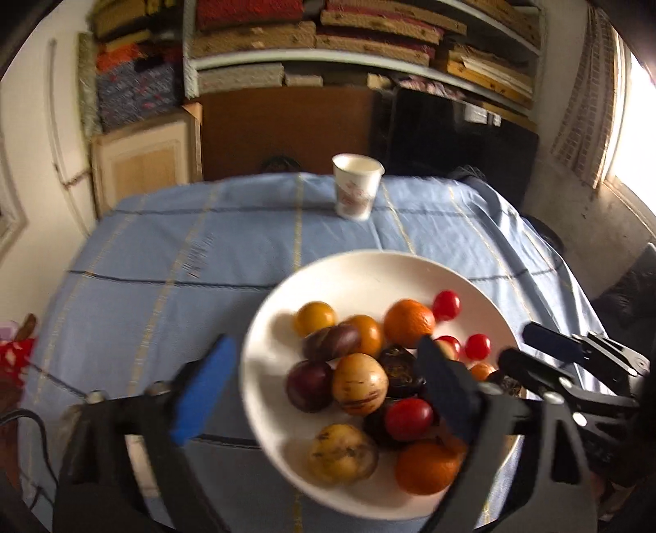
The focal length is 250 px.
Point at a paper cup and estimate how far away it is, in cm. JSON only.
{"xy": [358, 174], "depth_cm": 32.6}
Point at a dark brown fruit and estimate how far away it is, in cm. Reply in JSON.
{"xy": [308, 386], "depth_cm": 16.0}
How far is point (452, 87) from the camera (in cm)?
96.0
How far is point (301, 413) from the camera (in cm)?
17.2
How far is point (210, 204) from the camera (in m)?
0.393
